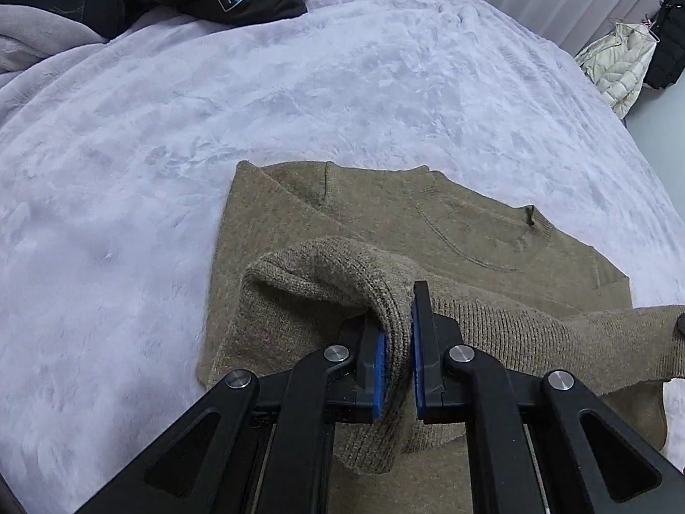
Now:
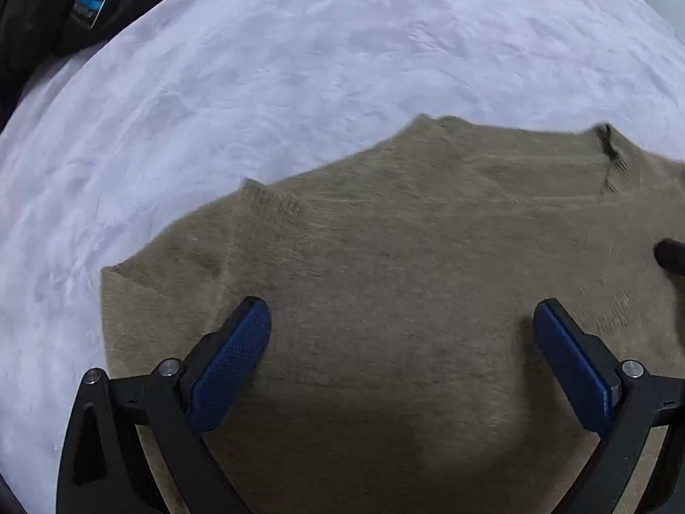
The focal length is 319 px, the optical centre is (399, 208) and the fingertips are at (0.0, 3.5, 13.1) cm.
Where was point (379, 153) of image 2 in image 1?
[398, 174]
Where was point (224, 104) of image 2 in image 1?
[321, 117]
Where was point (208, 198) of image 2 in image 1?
[308, 160]
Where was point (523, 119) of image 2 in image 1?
[479, 188]
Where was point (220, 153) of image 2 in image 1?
[315, 141]
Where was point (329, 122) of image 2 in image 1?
[376, 151]
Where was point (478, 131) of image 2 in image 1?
[451, 184]
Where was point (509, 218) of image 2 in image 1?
[454, 231]
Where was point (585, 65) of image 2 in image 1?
[539, 171]
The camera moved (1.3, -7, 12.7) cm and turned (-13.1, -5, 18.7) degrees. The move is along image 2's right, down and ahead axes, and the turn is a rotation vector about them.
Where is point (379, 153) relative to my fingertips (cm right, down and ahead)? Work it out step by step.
Match in image 1: (398, 174)
Lens distortion: small
Without the rotation = (398, 174) rotated by (13.1, 5, -18.7) degrees = (402, 96)
Shift in y = 96 - 153 = -57 px
Pixels from centre = 96 - 208 = -112 px
Depth = (focal length · move down - pixels from centre · move ahead) / shift = (319 · (-7) - (-112) · 12.7) / (-57) = (-2233 - (-1422.4)) / (-57) = -810.6 / (-57) = 14.2 cm
Right of the camera = (x - centre x) · depth / focal length = (379 - 399) · 14.2 / 319 = -0.9 cm
Down from the camera = (y - centre y) · depth / focal length = (153 - 208) · 14.2 / 319 = -2.4 cm
From the fingertips = (right, down, depth) - fingertips = (-0.9, -2.4, 14.2) - (0.0, 3.5, 13.1) = (-0.9, -5.9, 1.1) cm
Between the fingers? no
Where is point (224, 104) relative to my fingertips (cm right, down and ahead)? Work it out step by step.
Match in image 1: (321, 117)
Lens distortion: too large to triangulate
Estimated depth ≈ 15.8 cm
Right of the camera ≈ -10.2 cm
Down from the camera ≈ -6.1 cm
From the fingertips = (right, down, depth) - fingertips = (-10.2, -6.1, 15.8) - (0.0, 3.5, 13.1) = (-10.2, -9.6, 2.7) cm
Between the fingers? no
